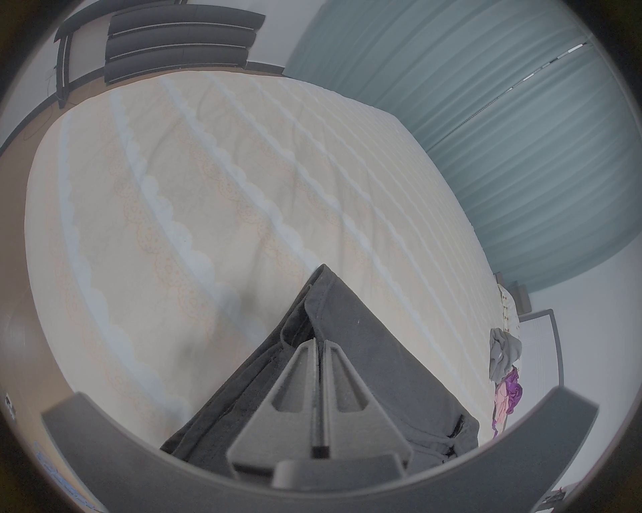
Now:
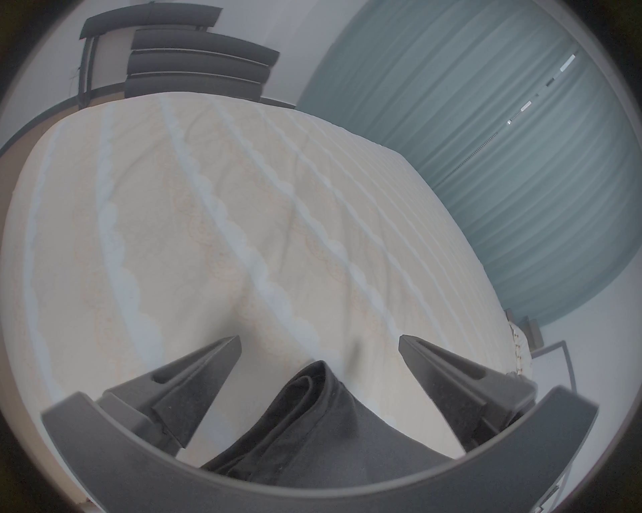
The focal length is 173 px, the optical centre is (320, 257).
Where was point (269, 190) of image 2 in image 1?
[275, 157]
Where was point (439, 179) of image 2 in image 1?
[434, 141]
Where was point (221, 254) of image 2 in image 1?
[247, 206]
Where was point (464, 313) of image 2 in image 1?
[447, 265]
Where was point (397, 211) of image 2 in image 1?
[385, 171]
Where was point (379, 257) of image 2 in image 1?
[367, 209]
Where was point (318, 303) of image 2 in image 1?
[320, 240]
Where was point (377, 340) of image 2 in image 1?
[365, 270]
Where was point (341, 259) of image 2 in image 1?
[335, 209]
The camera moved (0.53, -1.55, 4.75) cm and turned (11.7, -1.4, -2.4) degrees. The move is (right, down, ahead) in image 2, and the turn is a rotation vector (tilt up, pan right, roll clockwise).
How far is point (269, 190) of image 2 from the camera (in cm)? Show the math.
Same point in image 1: (275, 157)
Lens distortion: too large to triangulate
Depth by eye ~ 15.7 cm
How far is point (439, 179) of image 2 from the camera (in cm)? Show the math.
Same point in image 1: (434, 141)
Lens distortion: too large to triangulate
Depth by eye ~ 110.6 cm
